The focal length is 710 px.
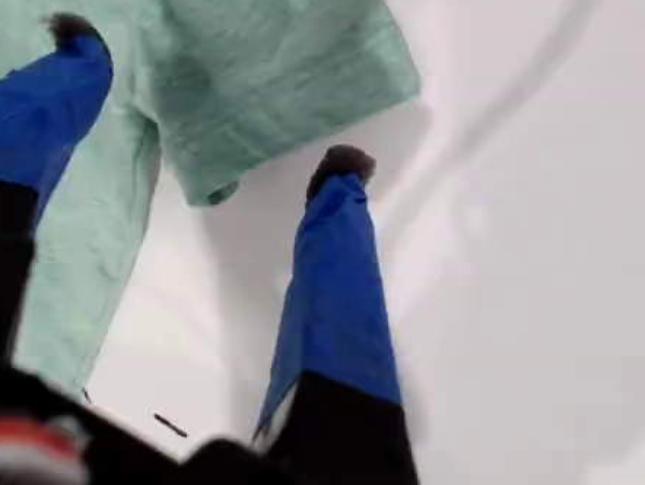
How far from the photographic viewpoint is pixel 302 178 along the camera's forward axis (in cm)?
24.1

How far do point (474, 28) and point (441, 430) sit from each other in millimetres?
148

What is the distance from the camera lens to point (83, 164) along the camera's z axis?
0.26m

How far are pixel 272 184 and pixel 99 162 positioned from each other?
6.3 cm

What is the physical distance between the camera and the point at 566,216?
0.733ft

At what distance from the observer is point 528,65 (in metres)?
0.21

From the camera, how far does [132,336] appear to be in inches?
11.51

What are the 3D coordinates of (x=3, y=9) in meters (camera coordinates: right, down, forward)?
(-0.107, -0.078, 0.237)

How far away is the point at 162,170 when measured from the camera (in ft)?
0.83

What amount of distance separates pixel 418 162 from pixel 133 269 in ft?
0.39

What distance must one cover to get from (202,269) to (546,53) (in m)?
0.14

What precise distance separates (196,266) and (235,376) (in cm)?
5.0

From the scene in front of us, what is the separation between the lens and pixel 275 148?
231mm

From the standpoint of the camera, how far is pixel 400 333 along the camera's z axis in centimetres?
25.7

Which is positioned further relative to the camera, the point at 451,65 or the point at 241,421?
the point at 241,421

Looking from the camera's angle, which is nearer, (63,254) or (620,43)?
(620,43)

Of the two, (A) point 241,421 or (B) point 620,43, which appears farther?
(A) point 241,421

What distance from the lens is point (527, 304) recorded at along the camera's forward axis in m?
0.24

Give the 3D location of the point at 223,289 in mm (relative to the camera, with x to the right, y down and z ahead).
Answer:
(-37, 18, 271)

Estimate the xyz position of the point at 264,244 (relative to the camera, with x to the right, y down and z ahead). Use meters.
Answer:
(-0.021, 0.001, 0.257)

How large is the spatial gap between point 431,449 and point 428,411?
0.060ft
